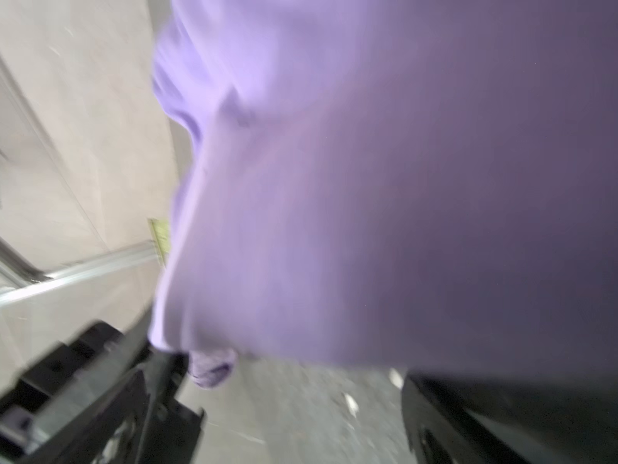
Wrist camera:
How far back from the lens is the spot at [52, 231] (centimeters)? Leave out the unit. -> 53.2
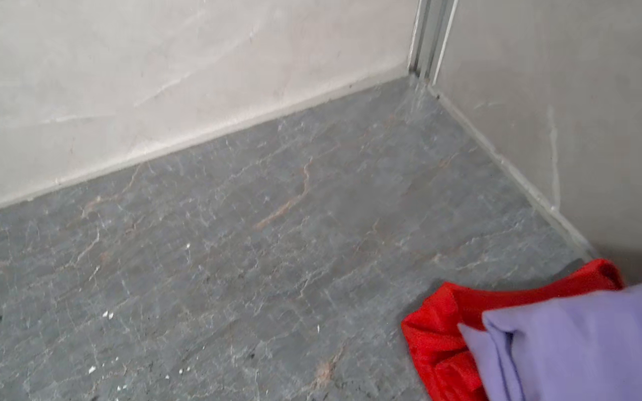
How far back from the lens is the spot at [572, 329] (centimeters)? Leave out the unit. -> 27.1
